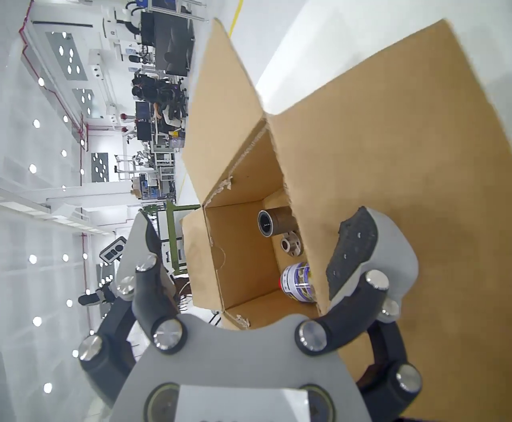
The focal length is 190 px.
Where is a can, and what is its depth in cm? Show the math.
Location: (297, 281)
Edge pixels: (292, 265), (299, 301)
Apparent span = √((299 − 292)² + (301 − 265)²) = 37 px
True span ≈ 5.8 cm
Distance = focal length × true span / apparent span = 190 × 5.8 / 37 = 29.8 cm
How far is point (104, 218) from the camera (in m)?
5.981
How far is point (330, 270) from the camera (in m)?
0.090
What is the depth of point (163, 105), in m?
3.676
